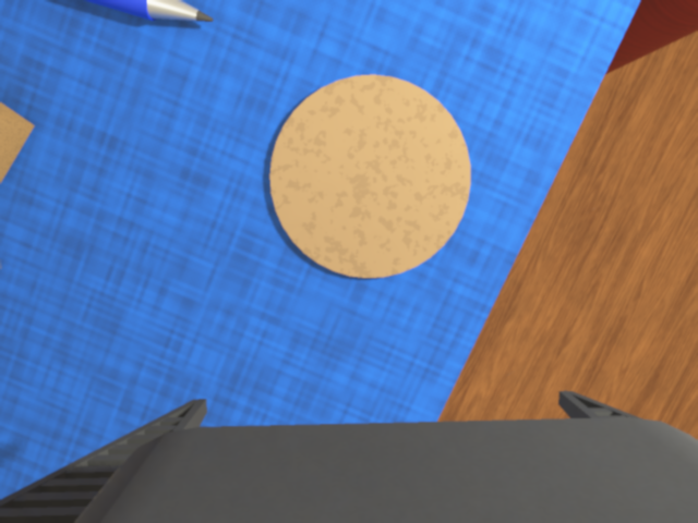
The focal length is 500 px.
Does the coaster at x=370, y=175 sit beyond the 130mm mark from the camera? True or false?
true
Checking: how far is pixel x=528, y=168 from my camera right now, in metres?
0.22
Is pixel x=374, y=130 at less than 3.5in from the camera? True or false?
false
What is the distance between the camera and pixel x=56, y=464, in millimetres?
244
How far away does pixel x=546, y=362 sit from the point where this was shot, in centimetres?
109
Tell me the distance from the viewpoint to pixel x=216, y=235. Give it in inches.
9
